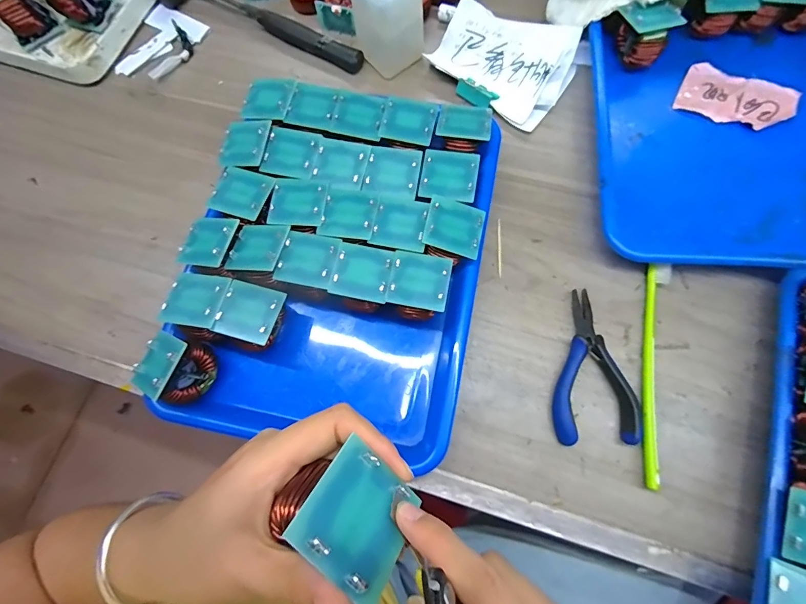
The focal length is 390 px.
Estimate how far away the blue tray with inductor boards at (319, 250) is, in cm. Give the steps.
Edge pixels: (325, 85), (249, 437)
Physical size ≈ 31.3 cm
Size in pixels = √((325 − 249)² + (437 − 85)²) = 360 px
Distance = focal length × physical size ÷ size in pixels = 390 × 31.3 ÷ 360 = 33.9 cm
